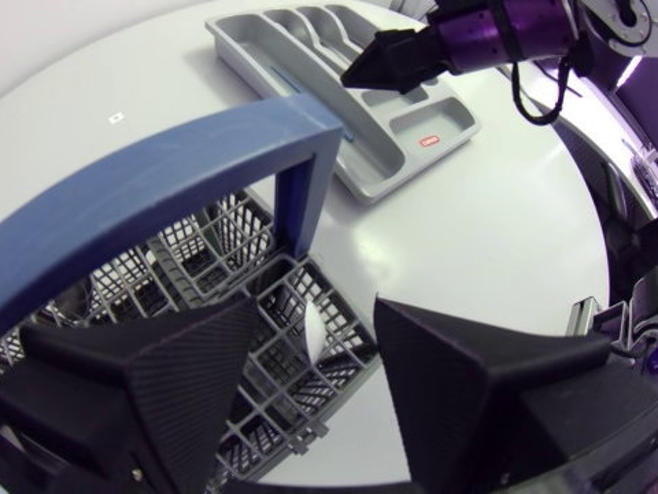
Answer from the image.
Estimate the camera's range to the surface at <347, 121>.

36.2 cm

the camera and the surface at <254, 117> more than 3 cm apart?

yep

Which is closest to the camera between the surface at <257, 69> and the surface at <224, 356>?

the surface at <224, 356>

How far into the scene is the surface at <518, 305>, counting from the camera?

32.7 cm

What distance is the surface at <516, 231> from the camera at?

38.0 cm

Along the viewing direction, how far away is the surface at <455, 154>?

41.3 cm

